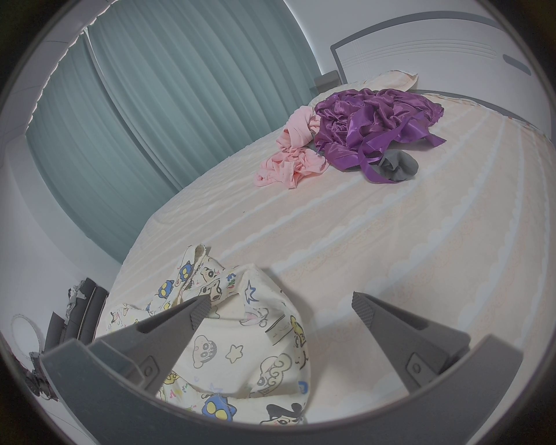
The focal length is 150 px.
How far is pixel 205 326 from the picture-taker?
6.13 inches

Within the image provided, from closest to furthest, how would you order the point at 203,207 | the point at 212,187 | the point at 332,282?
the point at 332,282
the point at 203,207
the point at 212,187

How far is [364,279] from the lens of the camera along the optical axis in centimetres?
12.7

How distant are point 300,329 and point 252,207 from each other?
253mm

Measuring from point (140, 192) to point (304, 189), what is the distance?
1.76m

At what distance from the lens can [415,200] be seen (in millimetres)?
150

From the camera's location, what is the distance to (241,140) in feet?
4.08

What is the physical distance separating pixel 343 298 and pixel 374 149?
0.734 feet

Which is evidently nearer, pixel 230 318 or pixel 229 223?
pixel 230 318

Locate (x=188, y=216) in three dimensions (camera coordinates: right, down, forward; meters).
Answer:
(-0.310, -0.020, 0.478)

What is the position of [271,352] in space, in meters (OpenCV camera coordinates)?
(-0.006, 0.122, 0.115)

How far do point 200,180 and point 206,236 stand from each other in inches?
27.41

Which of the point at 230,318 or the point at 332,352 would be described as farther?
the point at 230,318

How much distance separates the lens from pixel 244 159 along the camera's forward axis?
680 millimetres

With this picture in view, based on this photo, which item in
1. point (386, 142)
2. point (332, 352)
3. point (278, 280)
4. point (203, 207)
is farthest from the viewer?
point (203, 207)

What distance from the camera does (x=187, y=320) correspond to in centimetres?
6.4

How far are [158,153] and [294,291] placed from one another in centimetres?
157.2

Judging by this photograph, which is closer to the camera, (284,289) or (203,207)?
(284,289)

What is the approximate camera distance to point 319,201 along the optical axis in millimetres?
232

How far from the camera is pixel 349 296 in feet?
0.41

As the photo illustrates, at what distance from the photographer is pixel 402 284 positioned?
0.345ft

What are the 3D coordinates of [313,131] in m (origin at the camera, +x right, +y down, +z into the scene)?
(0.082, -0.212, 0.311)

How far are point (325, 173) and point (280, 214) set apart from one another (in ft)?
0.41
